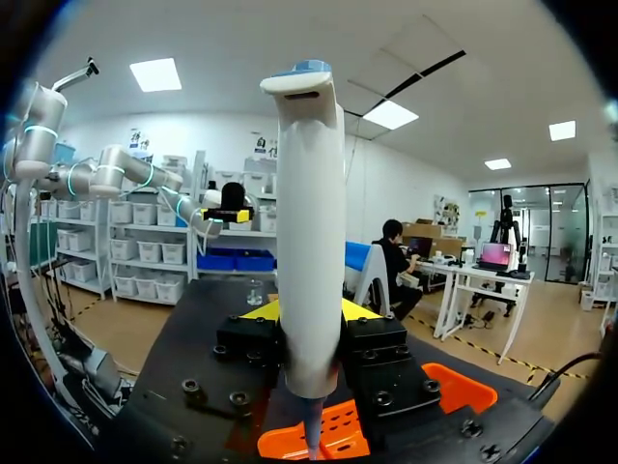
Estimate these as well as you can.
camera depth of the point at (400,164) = 358 cm.
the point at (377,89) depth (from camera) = 185 cm.
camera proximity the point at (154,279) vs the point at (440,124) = The point at (154,279).
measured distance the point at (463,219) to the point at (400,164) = 281 cm.
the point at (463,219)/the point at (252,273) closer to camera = The point at (252,273).
